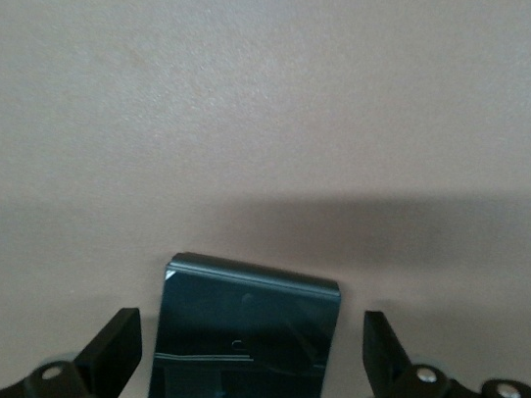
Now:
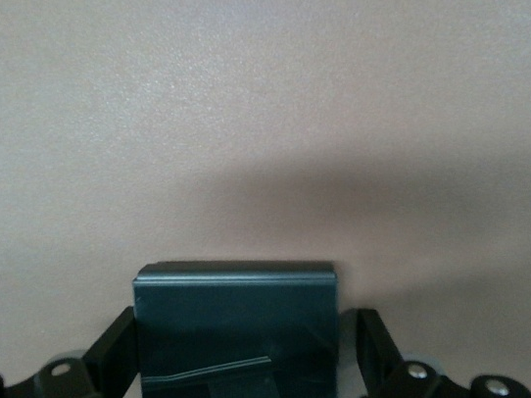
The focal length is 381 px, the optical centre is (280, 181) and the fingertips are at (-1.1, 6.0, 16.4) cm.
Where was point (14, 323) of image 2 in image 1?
[48, 279]
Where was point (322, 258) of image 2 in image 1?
[329, 277]
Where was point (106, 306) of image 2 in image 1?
[133, 281]
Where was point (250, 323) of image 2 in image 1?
[260, 321]
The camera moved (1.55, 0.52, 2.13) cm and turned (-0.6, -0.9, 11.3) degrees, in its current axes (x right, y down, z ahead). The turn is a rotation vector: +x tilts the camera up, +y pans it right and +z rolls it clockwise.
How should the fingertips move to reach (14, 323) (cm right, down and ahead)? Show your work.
Match in image 1: (48, 279)
Lens distortion: small
Without the rotation = (48, 279) rotated by (0.6, 0.9, -11.3) degrees = (80, 316)
Disparity in x = 80 − 14 = 66 px
Pixels from centre = 80 − 280 = -200 px
Depth = (focal length × move right − pixels from centre × move ahead) / disparity = (381 × 1.55 − (-200) × 2.13) / 66 = (590.55 − (-426)) / 66 = 1016.55 / 66 = 15.4 cm
Right of the camera ≈ -10.9 cm
Down from the camera ≈ 5.8 cm
Offset = (right, down, depth) − fingertips = (-10.9, 5.8, 15.4) − (-1.1, 6.0, 16.4) = (-9.8, -0.2, -1.0) cm
Between the fingers? no
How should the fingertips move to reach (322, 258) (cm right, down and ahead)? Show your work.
Match in image 1: (329, 277)
Lens distortion: small
Without the rotation = (329, 277) rotated by (0.6, 0.9, -11.3) degrees = (352, 261)
Disparity in x = 352 − 322 = 30 px
Pixels from centre = 352 − 280 = 72 px
Depth = (focal length × move right − pixels from centre × move ahead) / disparity = (381 × 1.55 − 72 × 2.13) / 30 = (590.55 − 153.36) / 30 = 437.19 / 30 = 14.6 cm
Right of the camera = (x − centre x) × depth / focal length = (322 − 280) × 14.6 / 381 = 1.6 cm
Down from the camera = (y − centre y) × depth / focal length = (258 − 181) × 14.6 / 381 = 3.0 cm
Offset = (right, down, depth) − fingertips = (1.6, 3.0, 14.6) − (-1.1, 6.0, 16.4) = (2.7, -3.0, -1.8) cm
Between the fingers? no
